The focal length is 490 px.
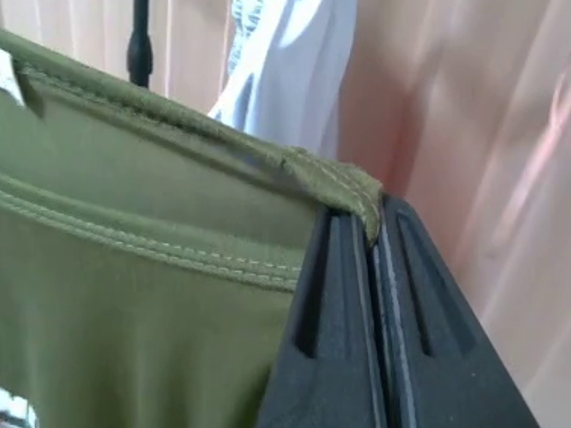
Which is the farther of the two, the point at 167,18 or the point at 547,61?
the point at 167,18

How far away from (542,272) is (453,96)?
0.26 meters

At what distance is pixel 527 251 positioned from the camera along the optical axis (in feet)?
2.06

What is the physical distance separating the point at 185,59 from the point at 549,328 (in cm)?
71.9

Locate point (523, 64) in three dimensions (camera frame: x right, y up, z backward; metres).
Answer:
(0.279, 0.176, -0.560)

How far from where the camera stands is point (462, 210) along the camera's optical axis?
26.26 inches

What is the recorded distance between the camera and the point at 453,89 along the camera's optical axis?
0.62 m

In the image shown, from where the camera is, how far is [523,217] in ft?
2.02

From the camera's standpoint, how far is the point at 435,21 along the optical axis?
23.85 inches

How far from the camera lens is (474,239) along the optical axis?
670 mm

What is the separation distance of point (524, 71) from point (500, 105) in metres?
0.05

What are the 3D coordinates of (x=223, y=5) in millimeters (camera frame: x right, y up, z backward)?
(-92, 320, -780)

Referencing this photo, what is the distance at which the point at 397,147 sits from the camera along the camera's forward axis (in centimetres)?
69.7

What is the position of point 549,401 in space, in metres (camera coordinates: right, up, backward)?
(0.381, -0.271, -0.674)

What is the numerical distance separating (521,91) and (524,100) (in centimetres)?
1.1

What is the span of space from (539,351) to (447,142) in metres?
0.32

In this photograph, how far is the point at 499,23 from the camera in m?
0.56

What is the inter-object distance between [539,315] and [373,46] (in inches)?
16.95

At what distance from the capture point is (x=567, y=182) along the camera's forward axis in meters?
0.57

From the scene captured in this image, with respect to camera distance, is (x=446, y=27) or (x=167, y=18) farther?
(x=167, y=18)
